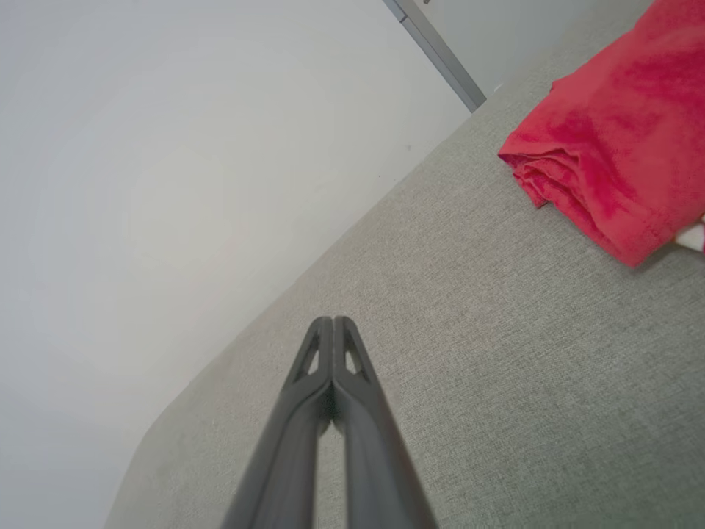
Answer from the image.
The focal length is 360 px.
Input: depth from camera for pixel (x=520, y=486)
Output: That's 15.8 centimeters.
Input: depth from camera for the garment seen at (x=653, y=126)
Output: That's 15.6 centimeters.
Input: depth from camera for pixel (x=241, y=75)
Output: That's 47.0 centimeters.
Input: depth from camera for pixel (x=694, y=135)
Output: That's 14.2 centimeters.
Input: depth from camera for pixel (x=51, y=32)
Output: That's 39.7 centimeters.
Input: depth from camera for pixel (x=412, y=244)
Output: That's 31.1 centimeters.
